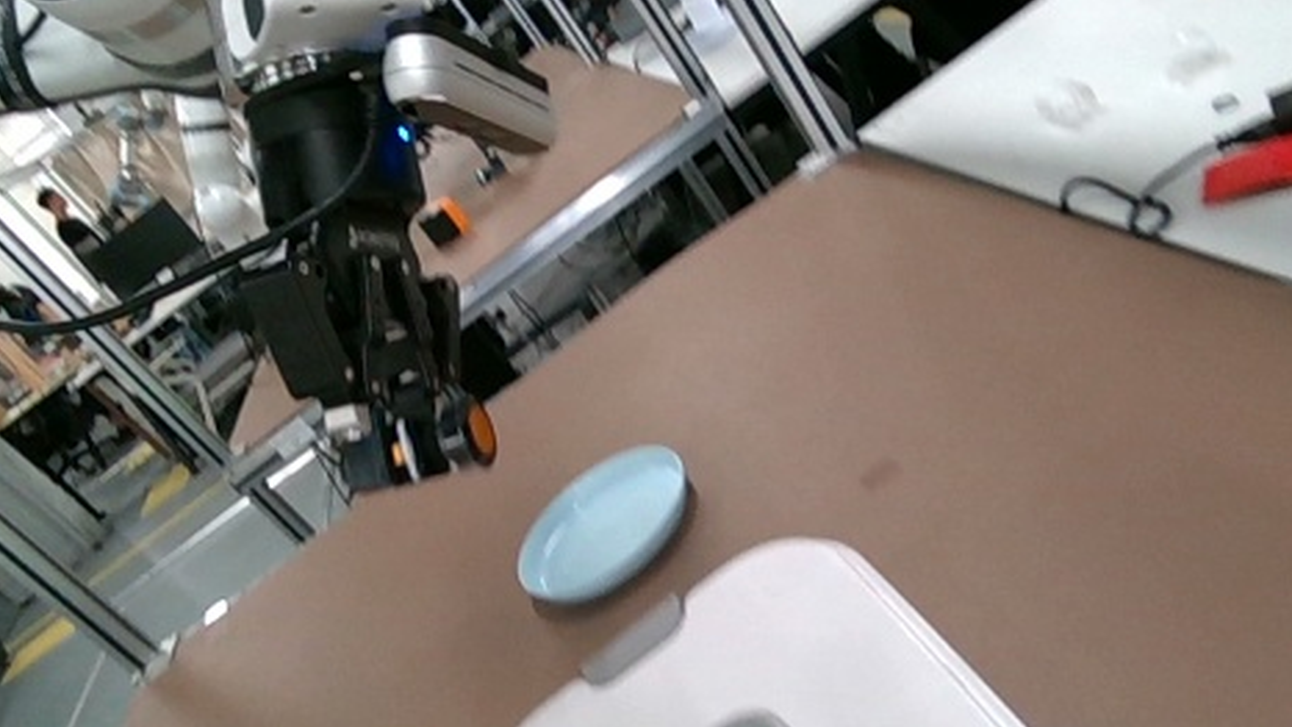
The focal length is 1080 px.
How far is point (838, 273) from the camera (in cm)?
114.0
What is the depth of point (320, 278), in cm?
46.1
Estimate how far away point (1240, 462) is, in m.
0.63
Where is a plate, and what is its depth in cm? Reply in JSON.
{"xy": [611, 523], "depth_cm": 100.6}
